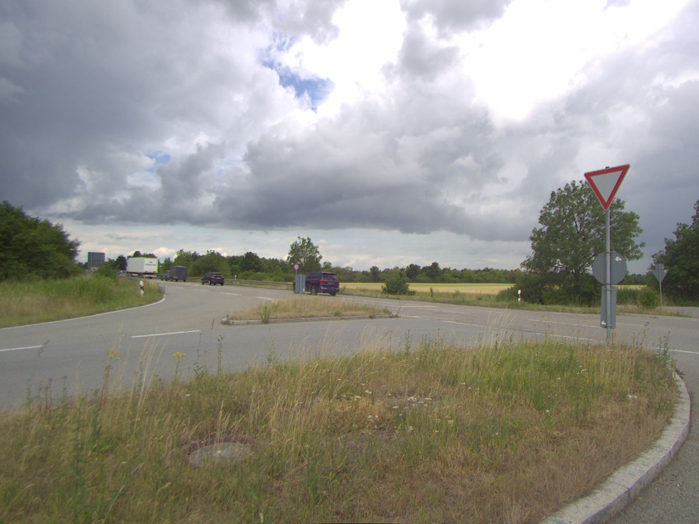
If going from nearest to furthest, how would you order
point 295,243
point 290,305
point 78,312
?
point 290,305
point 78,312
point 295,243

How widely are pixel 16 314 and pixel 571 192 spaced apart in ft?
108

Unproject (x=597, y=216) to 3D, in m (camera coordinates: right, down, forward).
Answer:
(16.34, -2.89, 27.89)

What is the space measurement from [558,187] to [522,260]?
580 centimetres

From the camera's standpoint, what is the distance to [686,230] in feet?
119

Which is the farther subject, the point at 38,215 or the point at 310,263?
the point at 310,263

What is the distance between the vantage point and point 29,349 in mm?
7940

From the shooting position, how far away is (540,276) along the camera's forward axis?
32.7 m

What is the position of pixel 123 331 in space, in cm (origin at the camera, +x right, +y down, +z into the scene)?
(-527, 155, 1018)

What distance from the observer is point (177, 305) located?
17.1m

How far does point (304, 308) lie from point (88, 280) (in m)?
12.3

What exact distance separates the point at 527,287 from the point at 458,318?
803 inches

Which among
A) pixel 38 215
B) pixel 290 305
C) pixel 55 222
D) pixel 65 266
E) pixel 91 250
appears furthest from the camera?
pixel 91 250

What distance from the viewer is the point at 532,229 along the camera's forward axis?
33.8 metres

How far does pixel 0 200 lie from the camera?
3094cm

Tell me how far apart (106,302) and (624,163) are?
1836 cm

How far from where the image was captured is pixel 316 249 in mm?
56693

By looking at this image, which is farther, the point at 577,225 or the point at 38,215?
the point at 38,215

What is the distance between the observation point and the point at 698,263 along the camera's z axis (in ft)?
116

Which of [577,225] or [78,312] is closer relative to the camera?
[78,312]

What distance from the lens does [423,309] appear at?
17514mm

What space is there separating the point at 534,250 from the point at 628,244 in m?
6.26

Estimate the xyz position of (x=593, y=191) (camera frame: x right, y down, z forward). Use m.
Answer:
(4.52, -1.25, 7.86)
